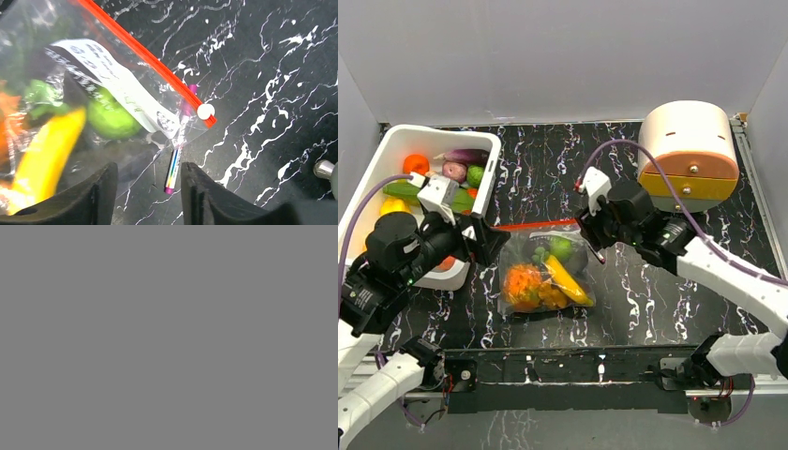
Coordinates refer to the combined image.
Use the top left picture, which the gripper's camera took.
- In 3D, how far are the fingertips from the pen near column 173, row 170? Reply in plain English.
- Around 6.3 inches to the pen near column 173, row 170.
